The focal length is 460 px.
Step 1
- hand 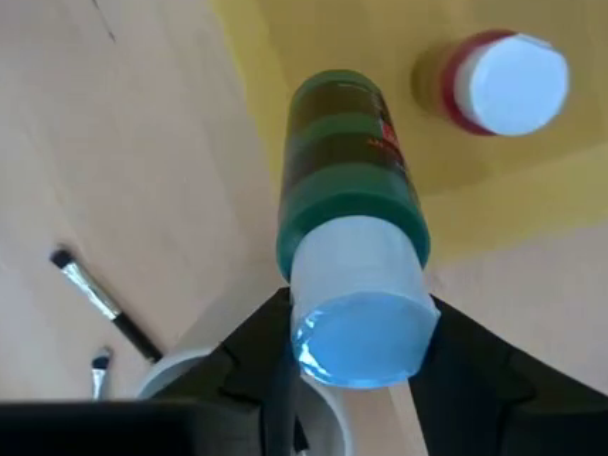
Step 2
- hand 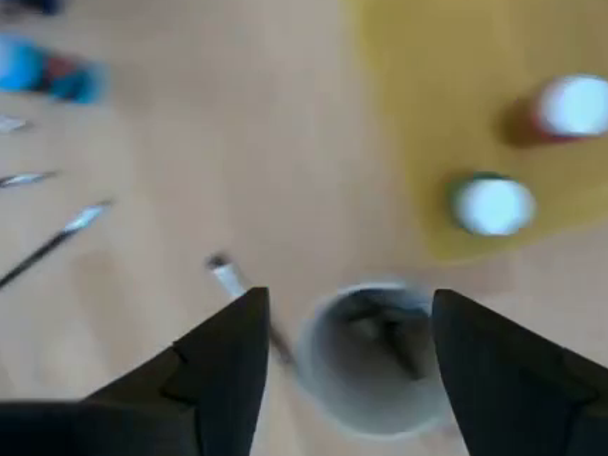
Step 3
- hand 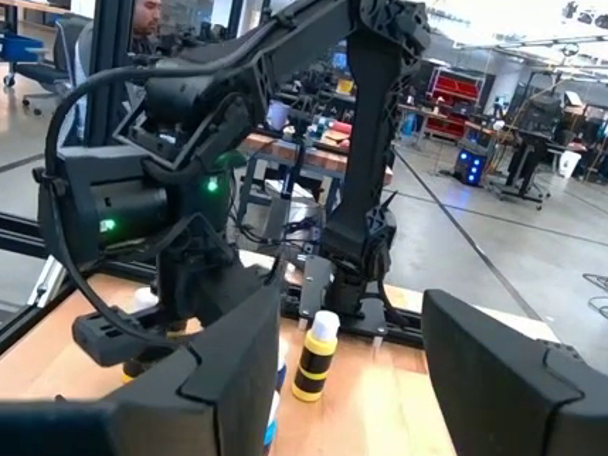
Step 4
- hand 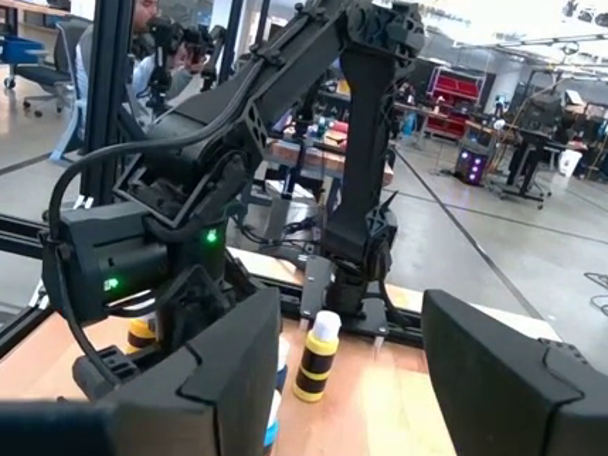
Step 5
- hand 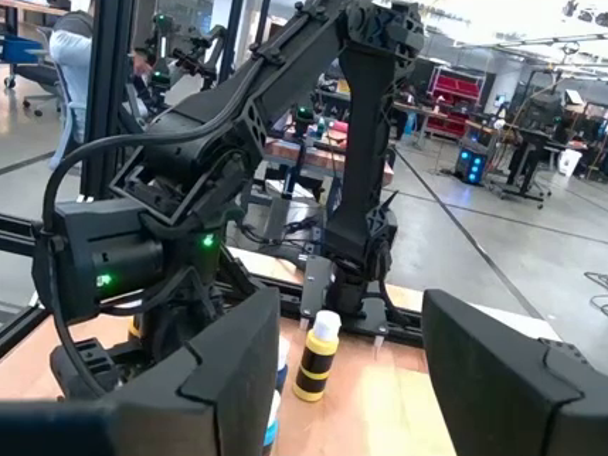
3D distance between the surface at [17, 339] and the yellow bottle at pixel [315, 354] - 13 inches
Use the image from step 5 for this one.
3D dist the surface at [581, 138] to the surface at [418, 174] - 78 inches
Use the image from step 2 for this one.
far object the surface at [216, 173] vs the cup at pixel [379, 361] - the surface at [216, 173]
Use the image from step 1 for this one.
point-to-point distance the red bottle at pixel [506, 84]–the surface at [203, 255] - 7 inches
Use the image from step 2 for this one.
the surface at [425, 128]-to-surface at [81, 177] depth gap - 2 inches
